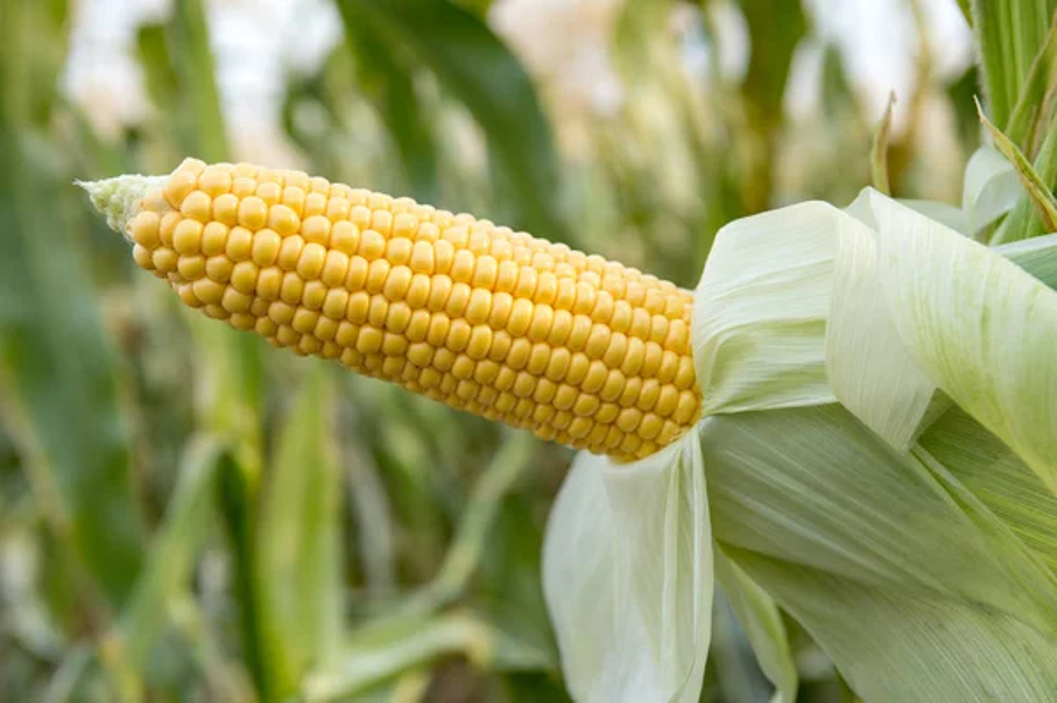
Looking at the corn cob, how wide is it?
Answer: Just about 4.7 centimetres.
